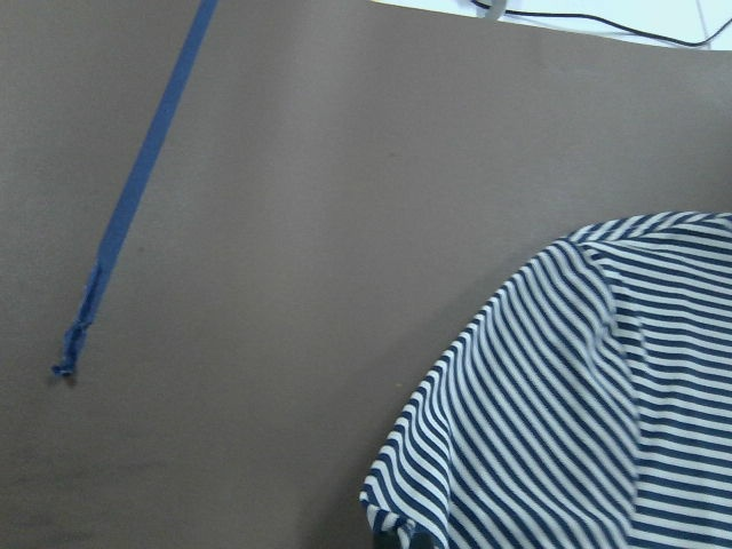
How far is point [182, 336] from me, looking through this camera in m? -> about 0.226 metres
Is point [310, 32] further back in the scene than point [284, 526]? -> yes
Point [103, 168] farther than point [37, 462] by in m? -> about 0.060 metres
